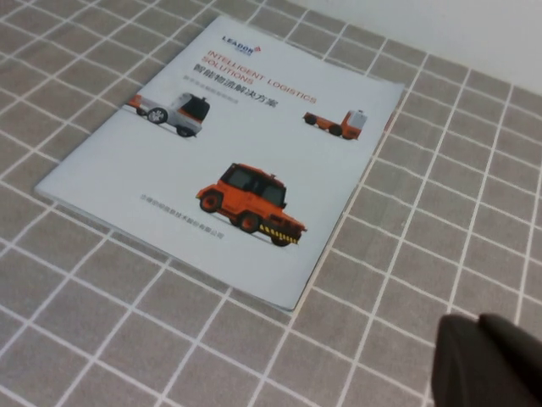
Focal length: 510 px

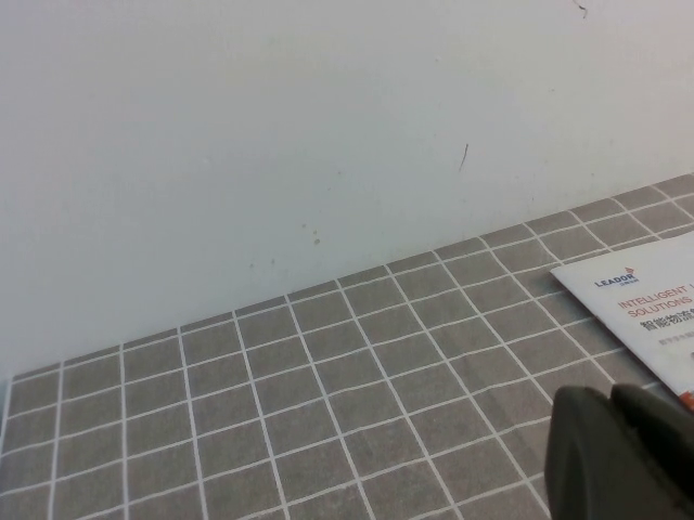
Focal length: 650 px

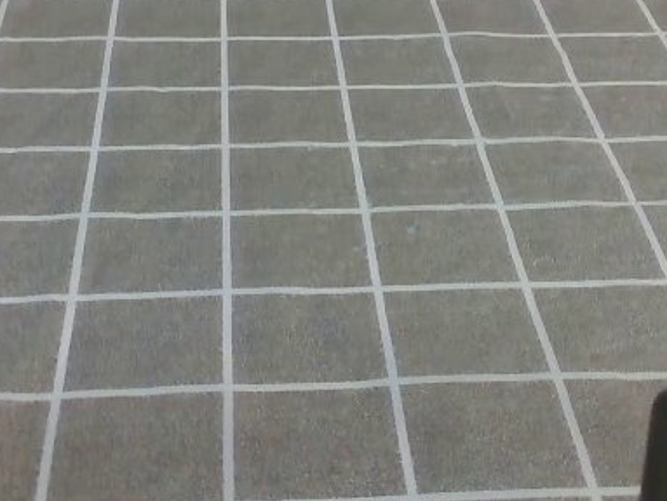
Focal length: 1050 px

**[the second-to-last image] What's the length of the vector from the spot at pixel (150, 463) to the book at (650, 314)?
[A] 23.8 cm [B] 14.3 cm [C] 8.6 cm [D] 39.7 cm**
[D]

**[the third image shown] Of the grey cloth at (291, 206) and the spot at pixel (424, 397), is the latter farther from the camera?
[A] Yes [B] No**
[B]

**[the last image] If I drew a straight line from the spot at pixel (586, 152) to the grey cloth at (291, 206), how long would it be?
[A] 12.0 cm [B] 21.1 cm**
[A]

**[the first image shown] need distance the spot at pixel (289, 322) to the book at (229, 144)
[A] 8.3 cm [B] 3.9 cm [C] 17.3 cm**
[C]

